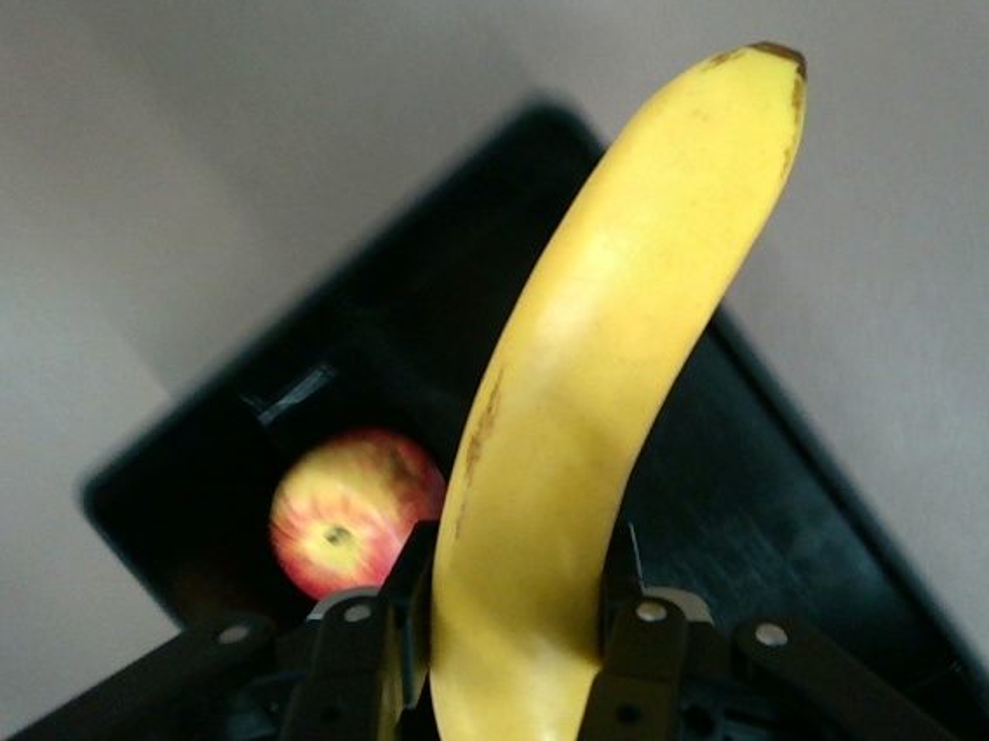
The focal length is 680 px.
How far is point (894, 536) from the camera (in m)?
0.307
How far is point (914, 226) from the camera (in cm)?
28.1
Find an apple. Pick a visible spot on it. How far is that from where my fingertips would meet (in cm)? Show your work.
Where the fingertips would meet: pixel (520, 585), depth ≈ 16.4 cm
Apple: pixel (354, 512), depth ≈ 27.5 cm
Ahead = object depth - fingertip depth = 27.5 - 16.4 = 11.1 cm
Right of the fingertips ≈ -7.5 cm
Down from the fingertips ≈ 1.2 cm
Total distance = sqrt(ahead^2 + right^2 + down^2) = sqrt(11.1^2 + (-7.5)^2 + 1.2^2) = 13.4 cm
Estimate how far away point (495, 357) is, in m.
0.129
